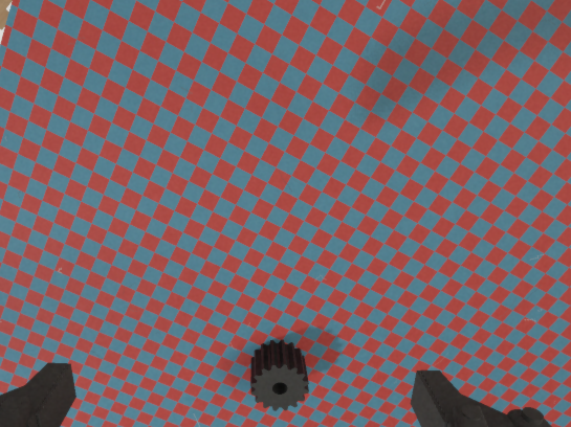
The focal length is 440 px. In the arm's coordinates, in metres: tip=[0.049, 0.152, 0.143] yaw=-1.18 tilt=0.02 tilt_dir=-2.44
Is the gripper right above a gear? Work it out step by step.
Gear: at (276, 369)
Going straight down, the gripper lands at: (247, 237)
Gap right in the picture ~ 0.016 m
Gap up in the picture ~ -0.068 m
Picture right, in the arm's axes = (cos(yaw), sin(yaw)) = (cos(-1.18), sin(-1.18)) = (0.381, -0.925)
Picture up, in the arm's axes = (-sin(yaw), cos(yaw)) = (0.925, 0.381)
Move = gap right * picture right + gap up * picture up = 0.016 * (0.381, -0.925) + (-0.068) * (0.925, 0.381) = (-0.057, -0.041) m
Goal = tip + move = (0.049, 0.152) + (-0.057, -0.041) = (-0.008, 0.111) m
Distance to move = sqrt((-0.057)**2 + (-0.041)**2) = 0.070 m
Lined up (within 0.02 m)? 0.070 >= 0.02, so no
